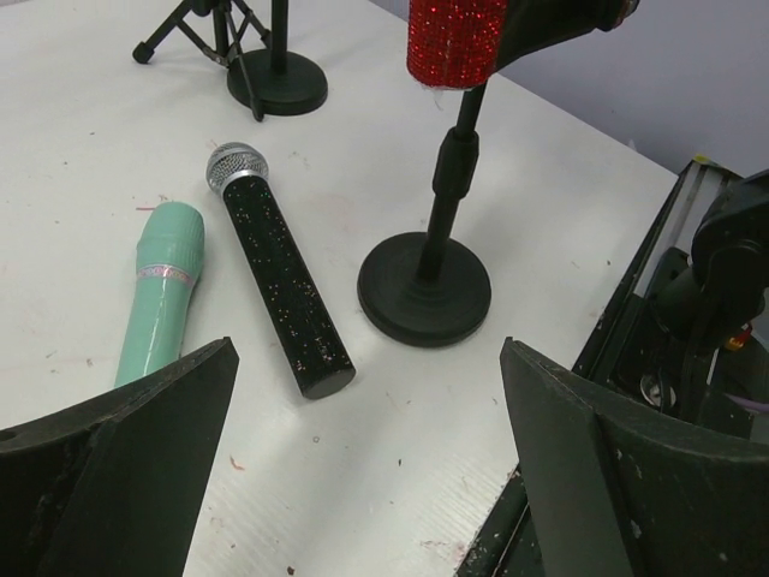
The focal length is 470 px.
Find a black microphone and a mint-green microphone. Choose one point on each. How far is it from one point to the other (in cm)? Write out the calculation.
Black microphone: at (236, 173), depth ≈ 37.7 cm
Mint-green microphone: at (170, 249), depth ≈ 32.5 cm
Offset in the image plane ≈ 7.2 cm
Depth offset = 37.7 − 32.5 = 5.2 cm
Straight-line distance = √(offset in the image plane² + depth offset²) = √(7.2² + 5.2²) = 8.9 cm
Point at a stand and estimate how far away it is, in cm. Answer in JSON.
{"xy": [423, 285], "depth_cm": 38.3}
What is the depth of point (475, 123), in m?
0.264
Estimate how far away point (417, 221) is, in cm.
44.7
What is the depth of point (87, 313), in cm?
32.9
